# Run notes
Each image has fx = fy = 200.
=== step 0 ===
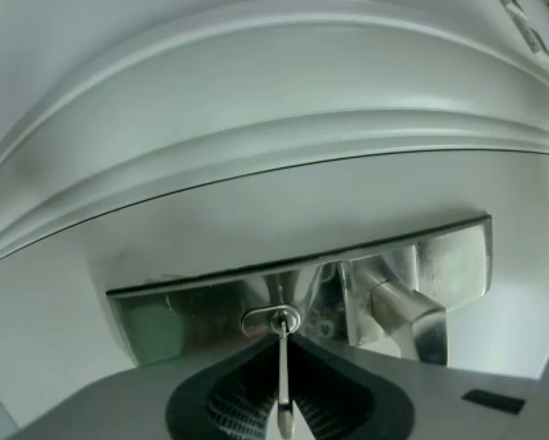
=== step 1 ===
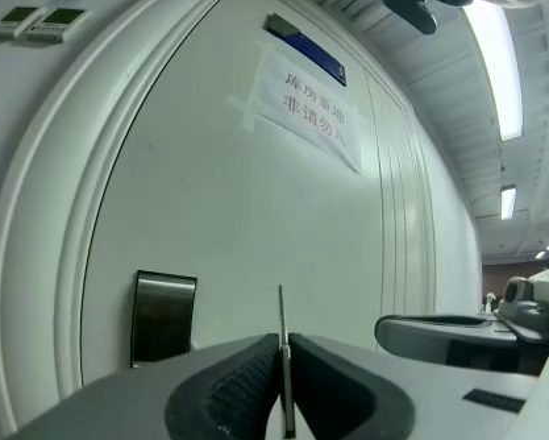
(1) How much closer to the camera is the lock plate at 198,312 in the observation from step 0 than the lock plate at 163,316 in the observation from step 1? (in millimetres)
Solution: 75
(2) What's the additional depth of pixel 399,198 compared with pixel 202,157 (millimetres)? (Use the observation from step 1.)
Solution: 326
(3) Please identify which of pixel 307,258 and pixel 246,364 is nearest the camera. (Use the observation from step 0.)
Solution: pixel 246,364
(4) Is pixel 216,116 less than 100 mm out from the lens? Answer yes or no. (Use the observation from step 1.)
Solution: no
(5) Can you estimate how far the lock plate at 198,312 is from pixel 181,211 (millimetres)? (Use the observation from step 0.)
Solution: 68
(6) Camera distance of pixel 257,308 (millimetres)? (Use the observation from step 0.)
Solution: 117
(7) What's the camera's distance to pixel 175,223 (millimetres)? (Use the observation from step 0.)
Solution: 124
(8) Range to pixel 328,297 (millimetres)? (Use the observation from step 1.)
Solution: 342
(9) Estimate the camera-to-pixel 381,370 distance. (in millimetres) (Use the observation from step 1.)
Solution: 56
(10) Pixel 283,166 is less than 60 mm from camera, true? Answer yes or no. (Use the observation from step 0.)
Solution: no
